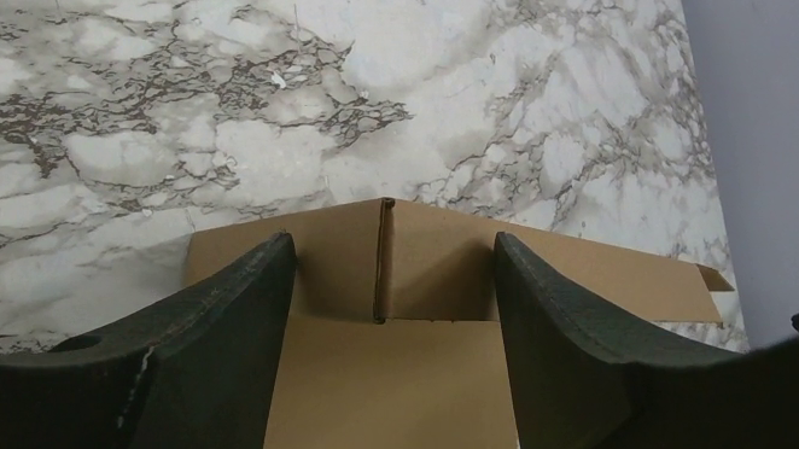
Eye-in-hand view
(1) Please tell me the depth of the cardboard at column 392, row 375 as seen from the camera. (in centimetres) Return JSON.
Solution: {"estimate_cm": 28.6}
